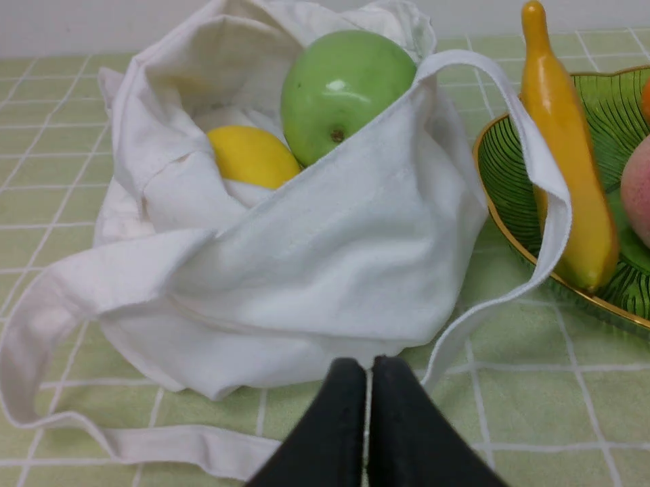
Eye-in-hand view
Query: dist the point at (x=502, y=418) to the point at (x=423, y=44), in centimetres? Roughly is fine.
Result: 18 centimetres
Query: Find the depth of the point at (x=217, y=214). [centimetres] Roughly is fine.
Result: 24 centimetres
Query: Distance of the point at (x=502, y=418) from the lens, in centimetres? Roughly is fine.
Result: 24 centimetres
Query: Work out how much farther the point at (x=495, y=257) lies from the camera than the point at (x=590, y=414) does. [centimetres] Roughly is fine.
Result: 8 centimetres
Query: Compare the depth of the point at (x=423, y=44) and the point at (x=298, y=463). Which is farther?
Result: the point at (x=423, y=44)
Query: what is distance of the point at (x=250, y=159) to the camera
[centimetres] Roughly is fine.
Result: 30 centimetres
